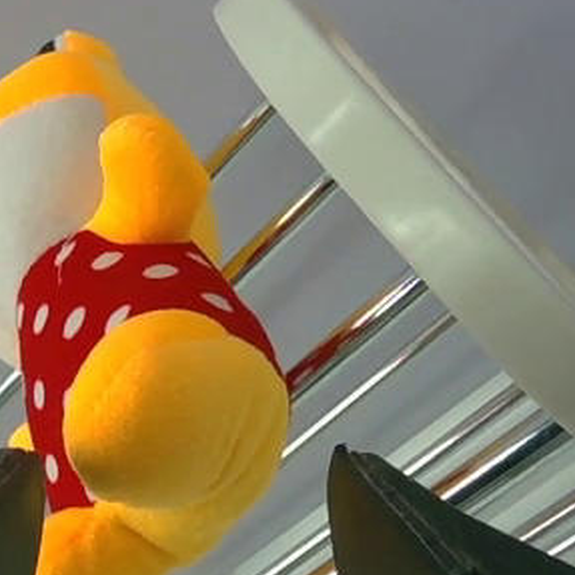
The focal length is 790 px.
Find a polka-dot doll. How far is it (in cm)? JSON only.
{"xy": [67, 247], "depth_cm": 21.3}
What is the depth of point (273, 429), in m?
0.18
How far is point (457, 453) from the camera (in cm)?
57.6
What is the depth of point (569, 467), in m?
0.51
